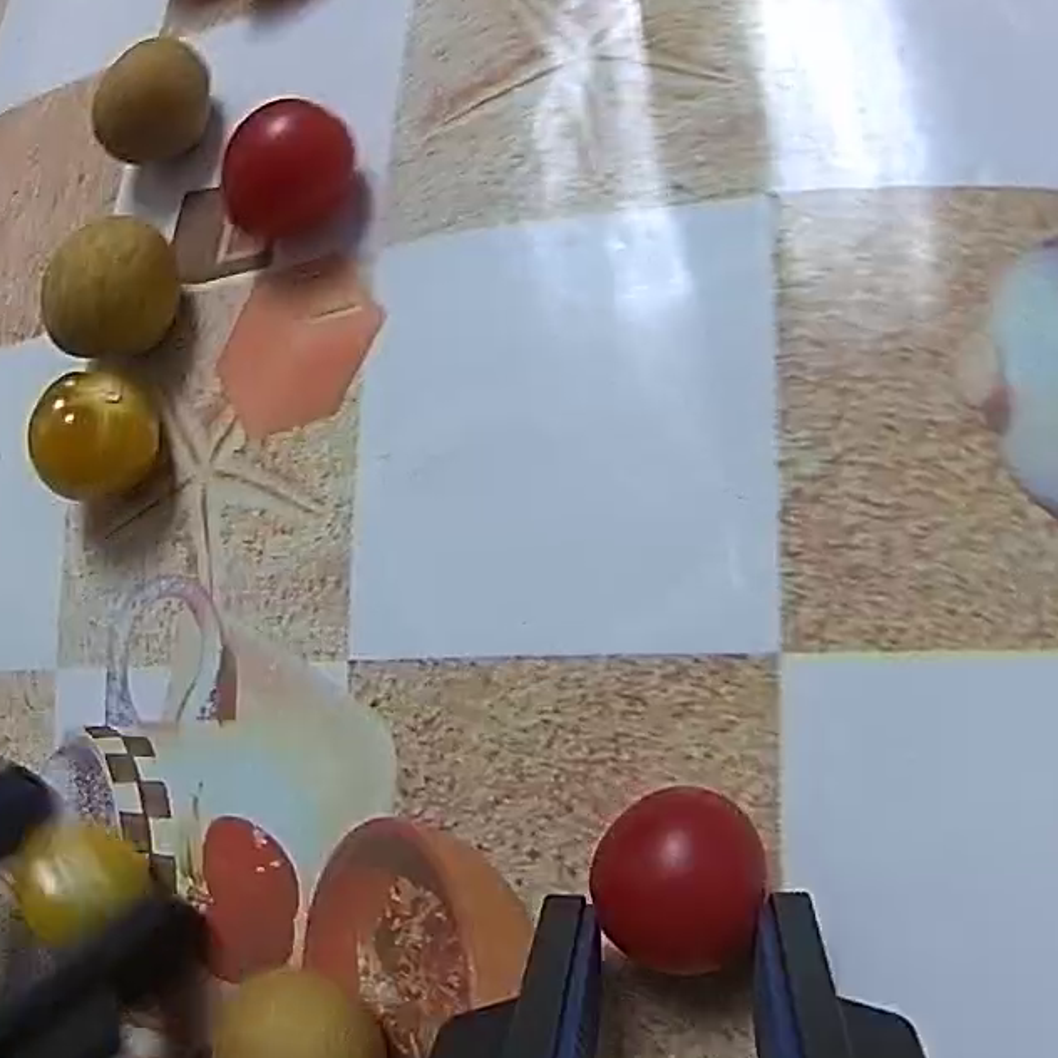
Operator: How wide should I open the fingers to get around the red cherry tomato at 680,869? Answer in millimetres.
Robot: 20mm
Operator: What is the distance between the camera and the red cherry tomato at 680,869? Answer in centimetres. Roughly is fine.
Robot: 11cm
